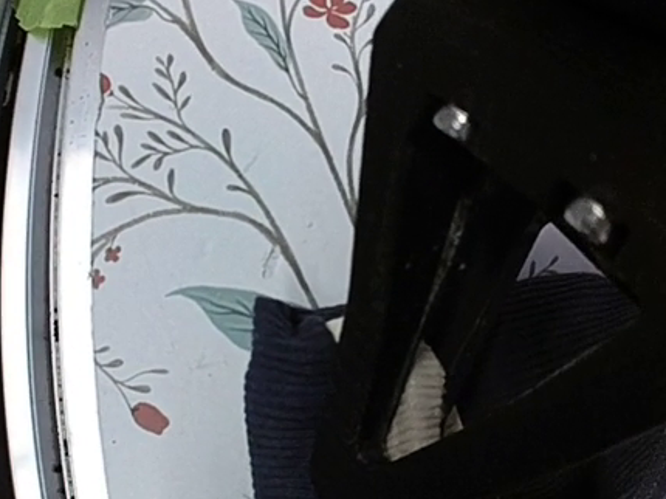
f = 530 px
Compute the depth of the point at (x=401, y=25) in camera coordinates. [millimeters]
Looks like 68mm.
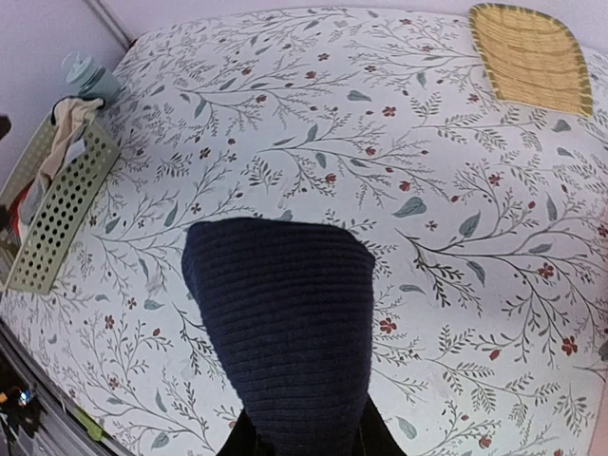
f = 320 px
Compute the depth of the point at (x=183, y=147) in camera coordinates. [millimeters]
Looks like 415mm.
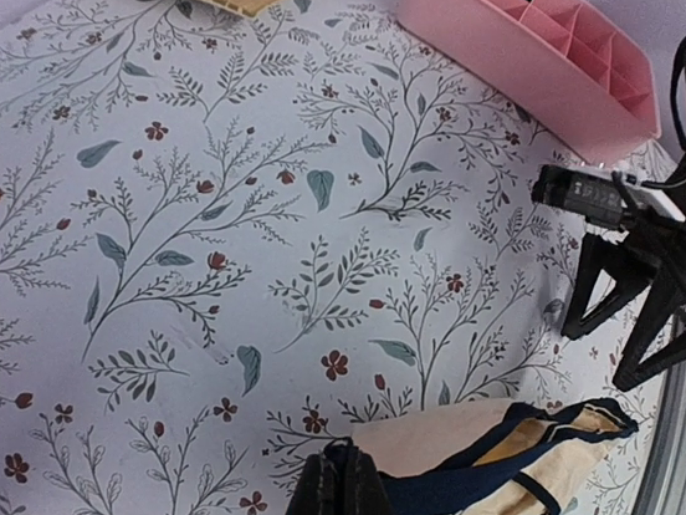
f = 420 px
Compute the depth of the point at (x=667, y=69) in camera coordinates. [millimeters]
Looks like 452mm.
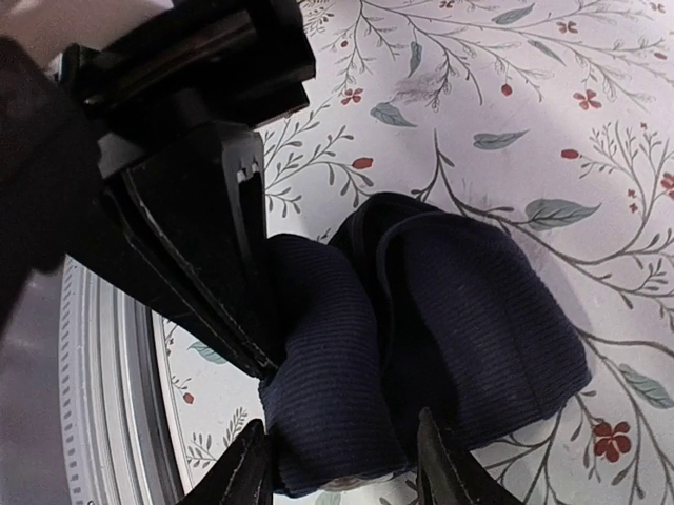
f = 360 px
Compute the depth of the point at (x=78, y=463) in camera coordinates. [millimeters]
Looks like 195mm.
